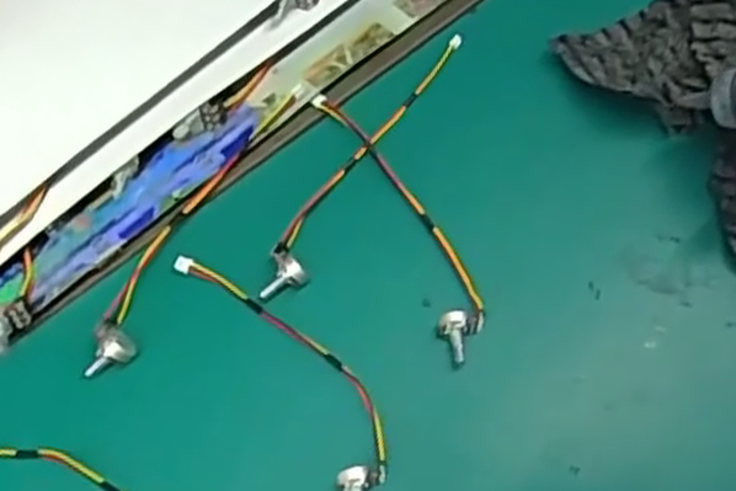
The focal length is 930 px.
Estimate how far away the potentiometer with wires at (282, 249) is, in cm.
49.3
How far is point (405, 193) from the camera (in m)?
0.469
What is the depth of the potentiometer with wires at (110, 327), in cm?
46.8
